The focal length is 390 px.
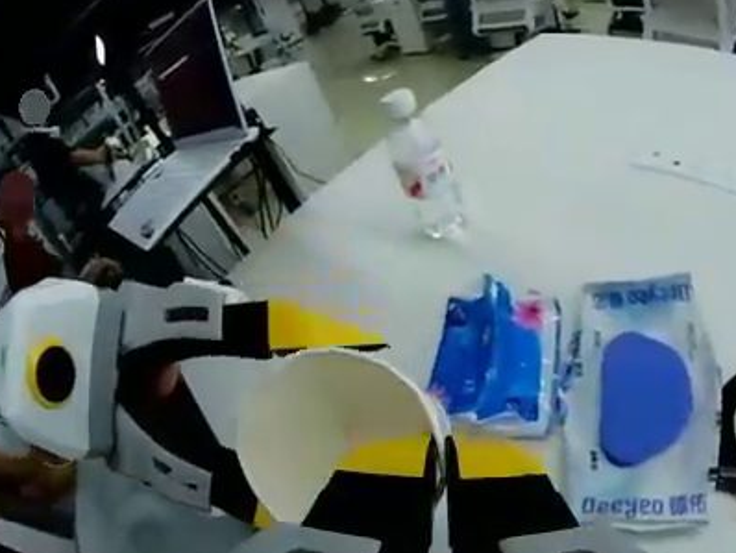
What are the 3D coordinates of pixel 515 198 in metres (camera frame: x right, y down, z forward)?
(0.180, -0.097, 0.451)

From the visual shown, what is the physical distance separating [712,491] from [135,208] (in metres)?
0.864

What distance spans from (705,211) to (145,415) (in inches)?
20.40

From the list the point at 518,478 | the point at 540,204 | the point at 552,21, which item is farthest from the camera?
the point at 552,21

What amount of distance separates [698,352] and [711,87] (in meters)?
0.588

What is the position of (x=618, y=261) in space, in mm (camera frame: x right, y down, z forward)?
(245, -13, 327)

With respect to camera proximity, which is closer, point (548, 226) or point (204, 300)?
point (204, 300)

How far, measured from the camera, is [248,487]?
141 mm

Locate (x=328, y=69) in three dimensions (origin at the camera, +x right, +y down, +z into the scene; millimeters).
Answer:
(-630, -2766, 4732)

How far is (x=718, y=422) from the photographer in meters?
0.176

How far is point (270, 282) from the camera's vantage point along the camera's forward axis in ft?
1.780

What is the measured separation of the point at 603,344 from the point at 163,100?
87.2 cm

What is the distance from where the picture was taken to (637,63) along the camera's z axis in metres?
0.584

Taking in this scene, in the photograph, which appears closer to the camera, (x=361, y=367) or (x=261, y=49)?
(x=361, y=367)

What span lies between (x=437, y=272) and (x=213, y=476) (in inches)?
12.91

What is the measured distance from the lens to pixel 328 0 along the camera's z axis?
499.6 centimetres

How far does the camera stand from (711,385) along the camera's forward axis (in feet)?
0.642

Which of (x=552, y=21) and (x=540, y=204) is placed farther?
(x=552, y=21)

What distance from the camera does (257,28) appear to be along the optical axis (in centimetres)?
498.8

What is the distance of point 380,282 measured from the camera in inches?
17.68

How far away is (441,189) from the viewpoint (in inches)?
15.97

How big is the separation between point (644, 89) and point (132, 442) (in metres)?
0.811

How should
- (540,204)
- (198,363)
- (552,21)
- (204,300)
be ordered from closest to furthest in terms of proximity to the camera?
(204,300) < (540,204) < (198,363) < (552,21)
